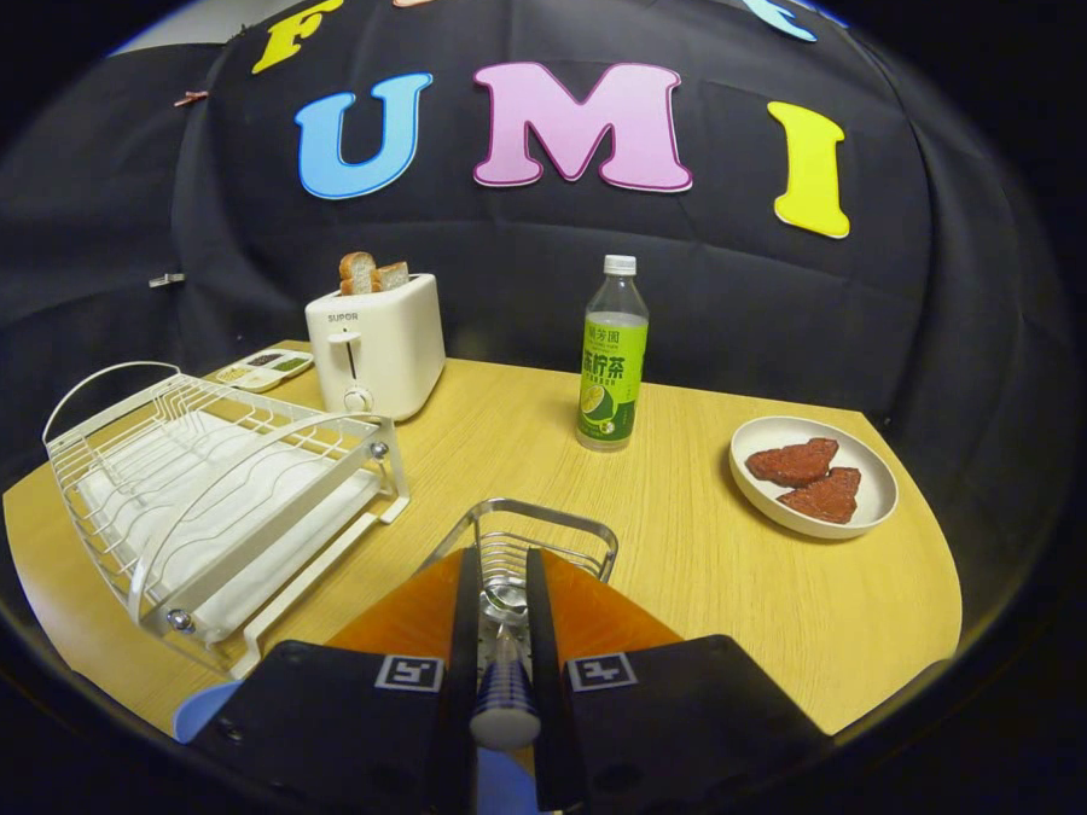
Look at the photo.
If you cropped inward from the left edge of this photo, which would be cut off first, the green-labelled bottle near [614, 364] or the white toaster?
the white toaster
To give the green-labelled bottle near [614, 364] more sideways clearance from the white toaster, which way should the green-labelled bottle near [614, 364] be slid in the image, left or right?
right
Counting pixel columns from the left edge, does the small tray near [265, 368] come before the middle column?
yes
